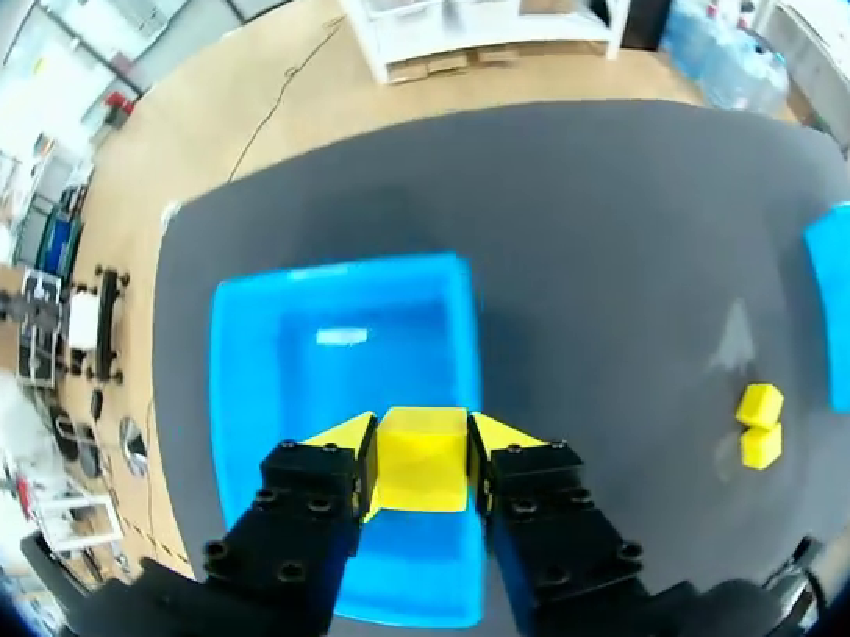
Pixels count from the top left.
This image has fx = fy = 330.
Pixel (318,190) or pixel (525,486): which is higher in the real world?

pixel (525,486)

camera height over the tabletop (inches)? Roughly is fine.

9

